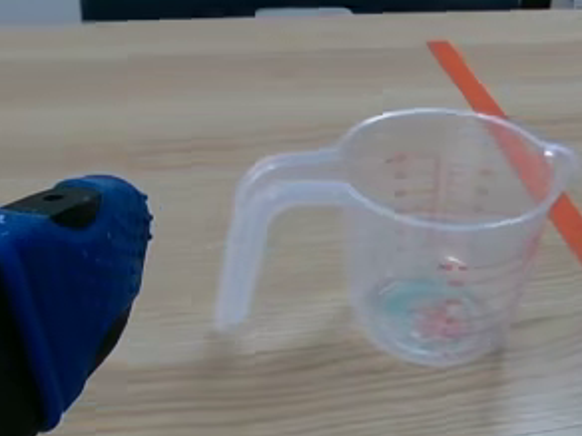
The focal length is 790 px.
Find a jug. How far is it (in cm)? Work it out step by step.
Pixel: (447, 192)
Edges: (377, 344), (417, 110)
Apparent span = √((417 − 377)² + (344 − 110)²) = 237 px
Actual span ≈ 10.5 cm
Depth = focal length × actual span / apparent span = 790 × 10.5 / 237 = 35.0 cm
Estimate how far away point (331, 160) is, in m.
0.319
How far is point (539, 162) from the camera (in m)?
0.330
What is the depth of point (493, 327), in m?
0.329
